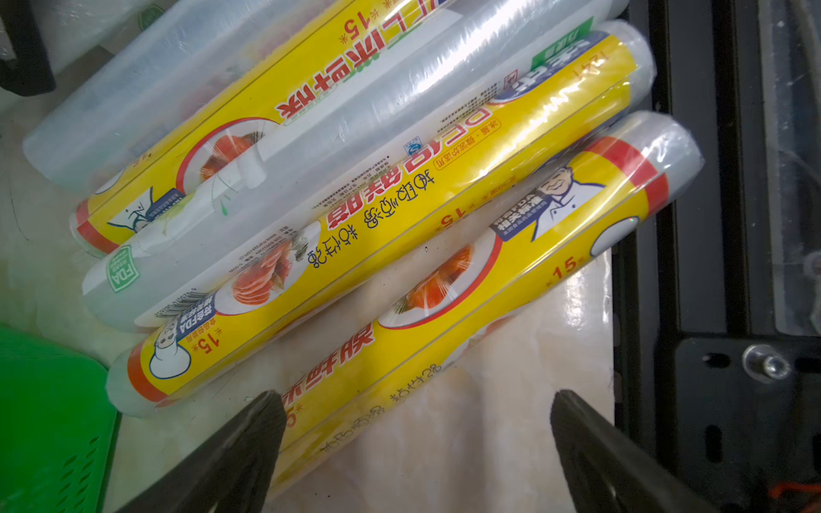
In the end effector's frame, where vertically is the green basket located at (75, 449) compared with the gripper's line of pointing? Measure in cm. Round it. Down by 10 centimetres
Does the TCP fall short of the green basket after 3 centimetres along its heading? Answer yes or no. Yes
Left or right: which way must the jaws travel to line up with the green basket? Left
